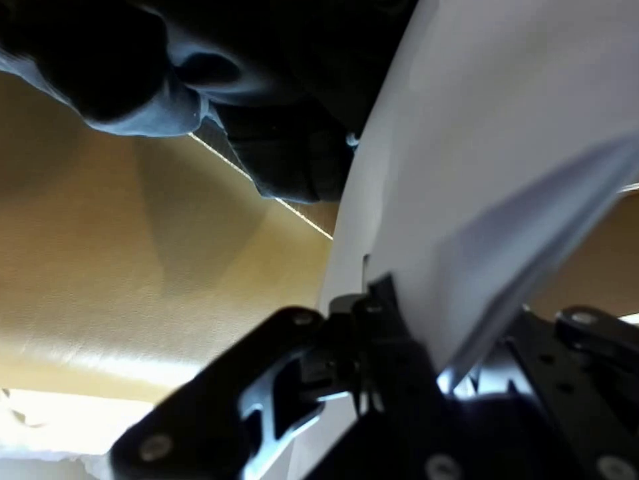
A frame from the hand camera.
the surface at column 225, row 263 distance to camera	0.454 m
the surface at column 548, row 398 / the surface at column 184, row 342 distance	0.402 m
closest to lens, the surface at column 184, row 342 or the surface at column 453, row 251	The surface at column 453, row 251
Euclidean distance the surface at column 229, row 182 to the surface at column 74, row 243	0.135 m
